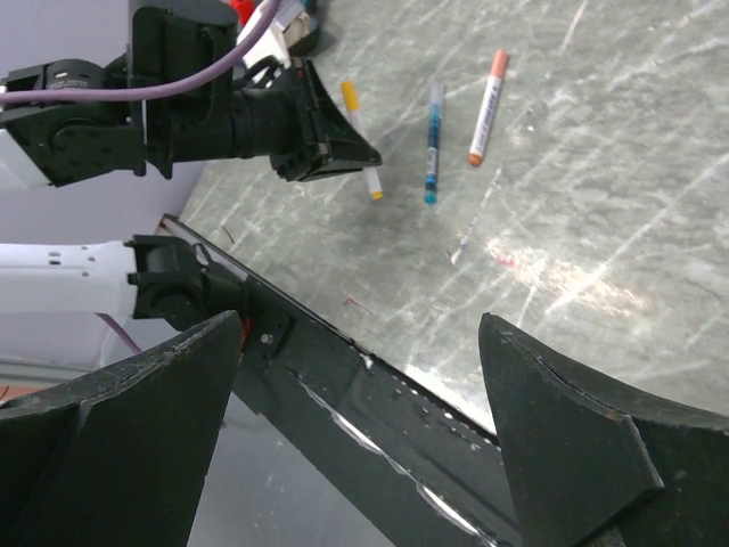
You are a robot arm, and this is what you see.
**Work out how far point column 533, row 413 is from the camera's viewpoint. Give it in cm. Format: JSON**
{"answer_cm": 10.2}

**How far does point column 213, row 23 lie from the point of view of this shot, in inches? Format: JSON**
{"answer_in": 11.6}

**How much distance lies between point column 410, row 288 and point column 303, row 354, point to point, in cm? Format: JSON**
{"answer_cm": 14.4}

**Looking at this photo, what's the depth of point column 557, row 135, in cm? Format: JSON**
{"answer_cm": 39.5}

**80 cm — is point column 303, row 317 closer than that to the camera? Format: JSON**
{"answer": true}

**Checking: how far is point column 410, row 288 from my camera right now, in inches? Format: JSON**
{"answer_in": 17.2}

